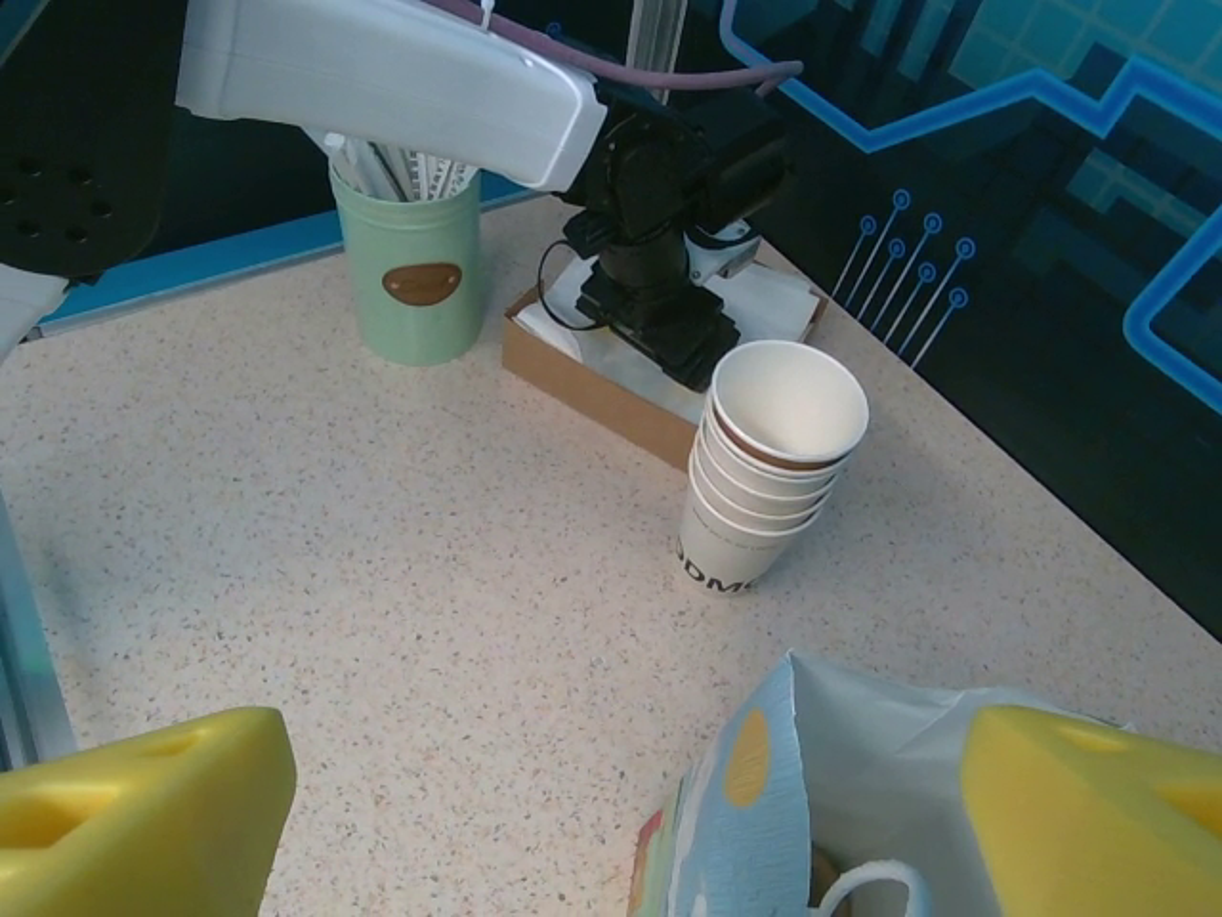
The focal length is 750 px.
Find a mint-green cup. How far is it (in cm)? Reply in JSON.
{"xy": [413, 253], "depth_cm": 53.7}
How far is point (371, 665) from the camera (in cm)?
47.0
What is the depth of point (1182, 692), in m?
0.539
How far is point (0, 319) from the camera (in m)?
0.284
